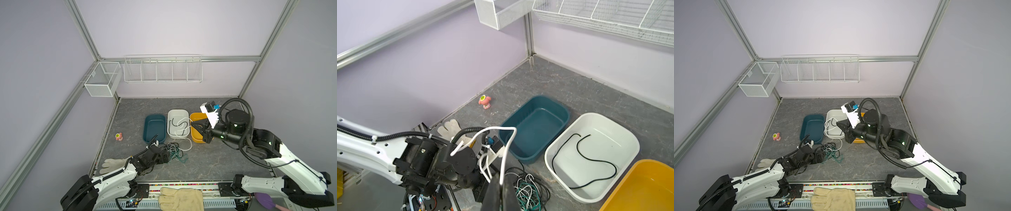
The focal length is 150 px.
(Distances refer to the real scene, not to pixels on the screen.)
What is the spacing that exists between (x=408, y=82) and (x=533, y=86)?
0.56 meters

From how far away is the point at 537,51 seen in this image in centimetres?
93.1

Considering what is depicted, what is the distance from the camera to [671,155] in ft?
1.51

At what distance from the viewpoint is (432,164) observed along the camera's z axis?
0.35 m

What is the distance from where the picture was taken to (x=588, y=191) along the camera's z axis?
1.455 ft

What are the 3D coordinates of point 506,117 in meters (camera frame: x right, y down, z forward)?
(0.004, 0.046, 0.670)

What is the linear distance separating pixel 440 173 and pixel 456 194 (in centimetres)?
22.0

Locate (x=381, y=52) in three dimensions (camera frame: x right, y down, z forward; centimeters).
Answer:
(-43.9, -17.3, 51.7)

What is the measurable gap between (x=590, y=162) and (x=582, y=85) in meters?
0.33

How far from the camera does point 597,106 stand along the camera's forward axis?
61.1 cm

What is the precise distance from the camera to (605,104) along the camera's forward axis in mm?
607

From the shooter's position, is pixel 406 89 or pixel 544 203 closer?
pixel 544 203

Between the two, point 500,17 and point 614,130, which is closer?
point 614,130

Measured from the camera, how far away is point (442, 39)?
0.62 meters

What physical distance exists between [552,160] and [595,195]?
13.2 centimetres

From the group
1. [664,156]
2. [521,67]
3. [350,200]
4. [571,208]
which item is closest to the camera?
[571,208]

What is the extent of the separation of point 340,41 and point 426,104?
0.35m

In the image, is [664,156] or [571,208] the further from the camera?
[664,156]

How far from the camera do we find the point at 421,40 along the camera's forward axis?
1.883 feet

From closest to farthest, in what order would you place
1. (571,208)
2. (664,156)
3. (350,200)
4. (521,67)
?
(571,208) → (664,156) → (350,200) → (521,67)

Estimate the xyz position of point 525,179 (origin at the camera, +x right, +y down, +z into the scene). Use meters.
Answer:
(0.060, 0.213, 0.494)

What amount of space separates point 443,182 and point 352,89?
47.4 centimetres

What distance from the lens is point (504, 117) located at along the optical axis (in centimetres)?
67.3
